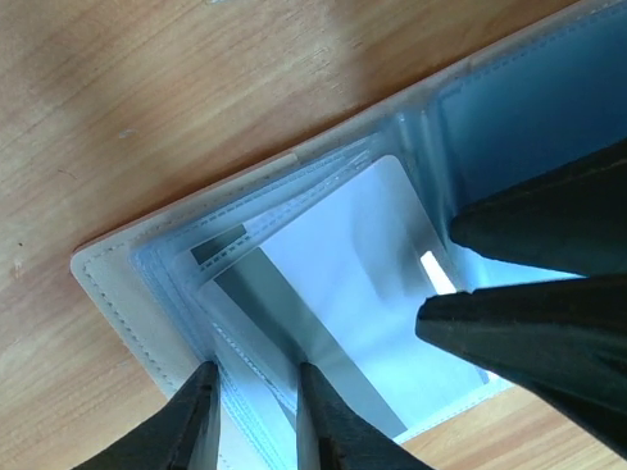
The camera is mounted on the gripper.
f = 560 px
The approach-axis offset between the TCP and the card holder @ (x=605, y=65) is 1.8in.
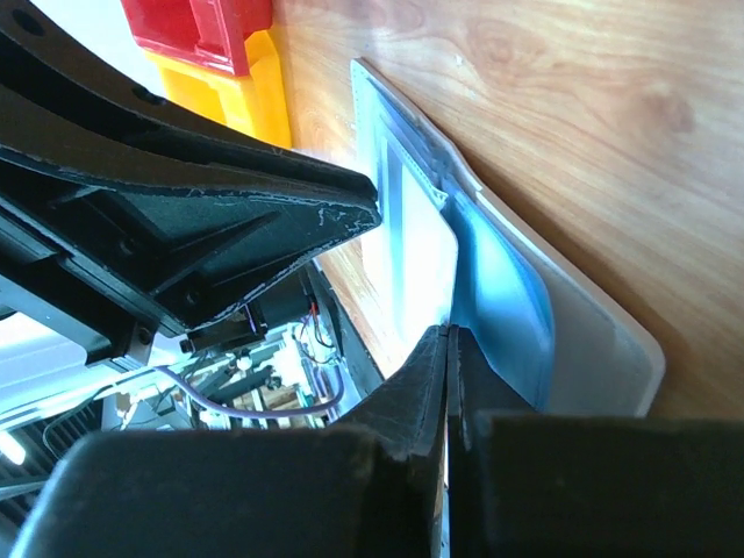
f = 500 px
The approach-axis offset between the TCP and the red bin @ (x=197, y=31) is 8.8in.
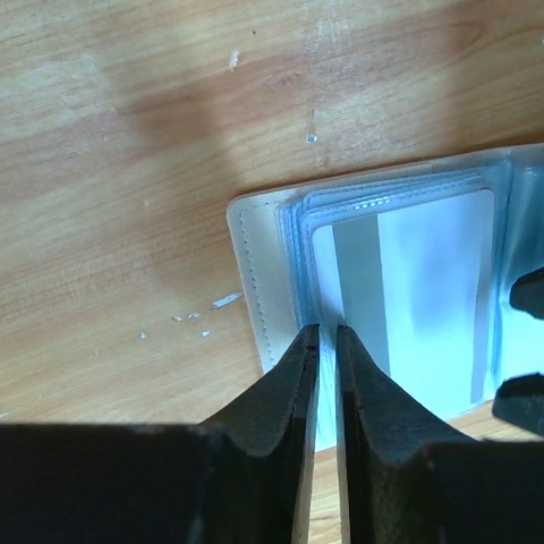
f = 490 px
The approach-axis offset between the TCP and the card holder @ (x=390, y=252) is 0.7in.
